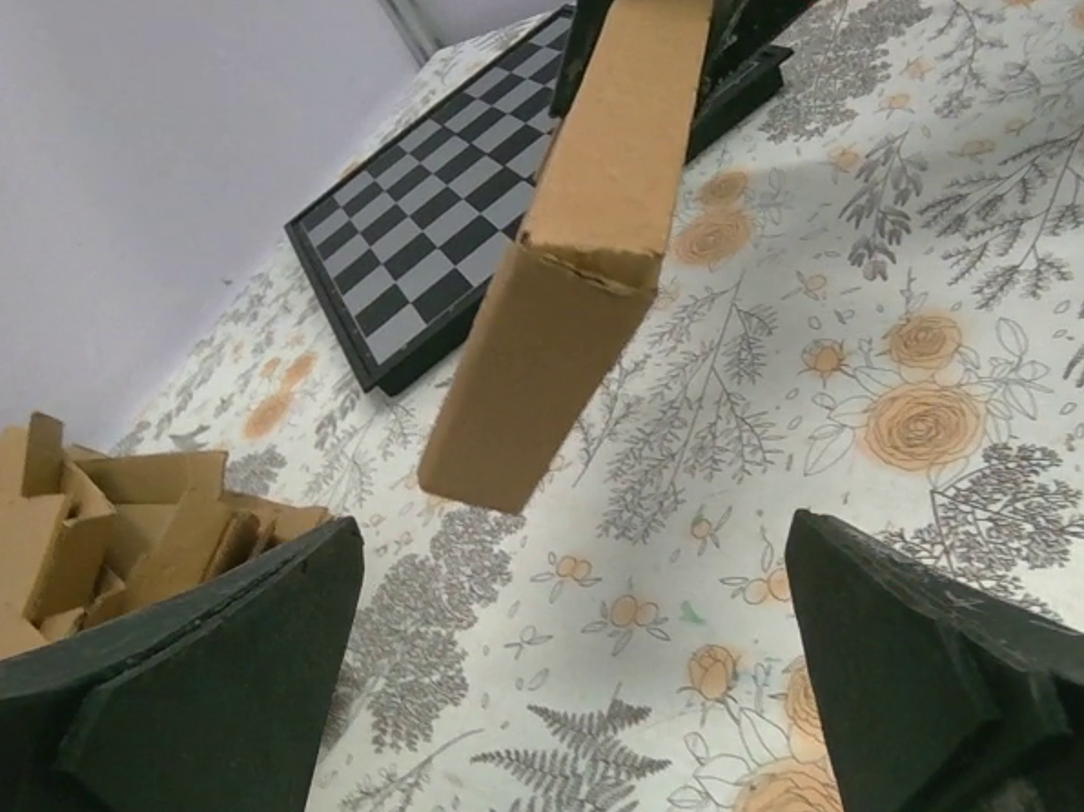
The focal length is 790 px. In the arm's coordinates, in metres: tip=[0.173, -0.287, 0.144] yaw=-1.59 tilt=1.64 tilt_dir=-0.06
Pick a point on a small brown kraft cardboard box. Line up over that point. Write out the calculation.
Small brown kraft cardboard box: pixel (576, 279)
Going straight down, the gripper lands at: (778, 774)
Gap right in the image ≈ 0.021 m (measured parallel to the ground, though from here the point appears left of the landing spot)
Gap up in the image ≈ 0.022 m
Image right, in the arm's axes = (cos(yaw), sin(yaw)) = (cos(-1.59), sin(-1.59)) = (-0.019, -1.000)
Image up, in the arm's axes = (-sin(yaw), cos(yaw)) = (1.000, -0.019)
Move = gap right × image right + gap up × image up = 0.021 × (-0.019, -1.000) + 0.022 × (1.000, -0.019) = (0.022, -0.021) m
New position = tip + move = (0.173, -0.287) + (0.022, -0.021) = (0.195, -0.308) m
Distance to move = √(0.022² + (-0.021)²) = 0.030 m
Lined up to begin with (within 0.02 m)? 0.030 ≥ 0.02, so no
